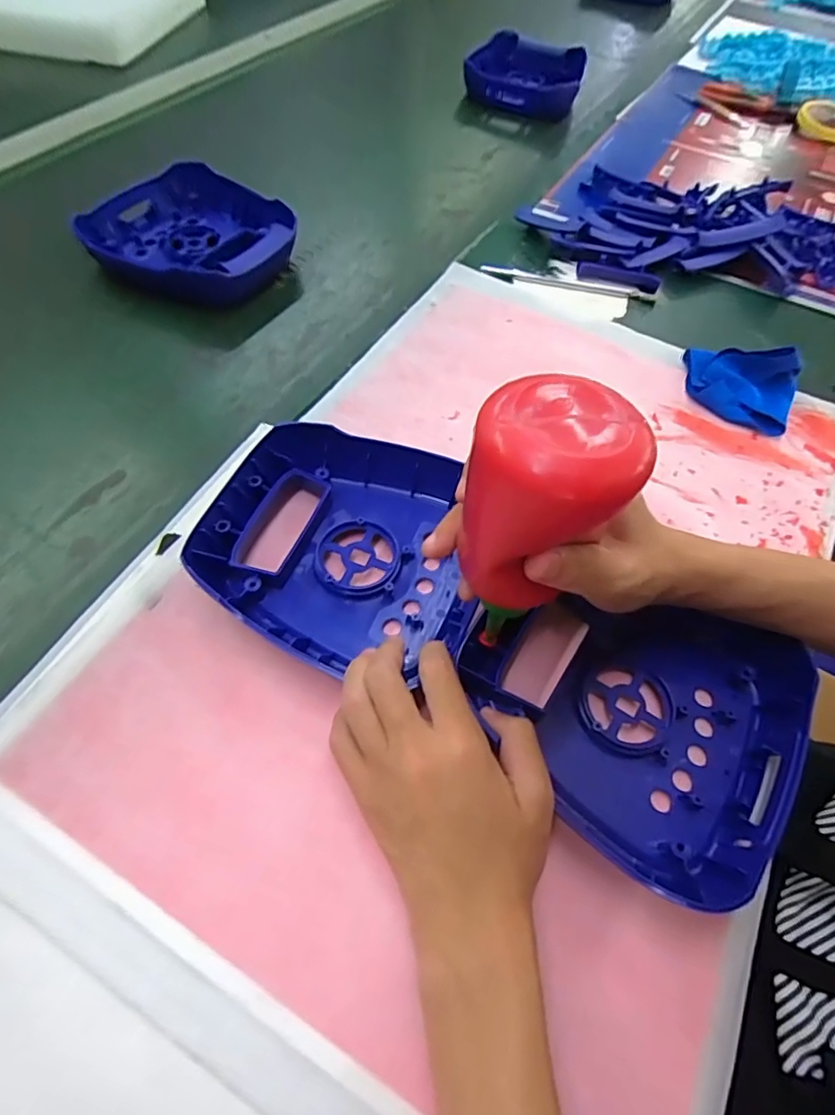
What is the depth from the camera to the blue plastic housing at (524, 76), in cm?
79.9
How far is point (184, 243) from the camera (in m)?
0.526
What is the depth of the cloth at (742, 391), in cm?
47.3
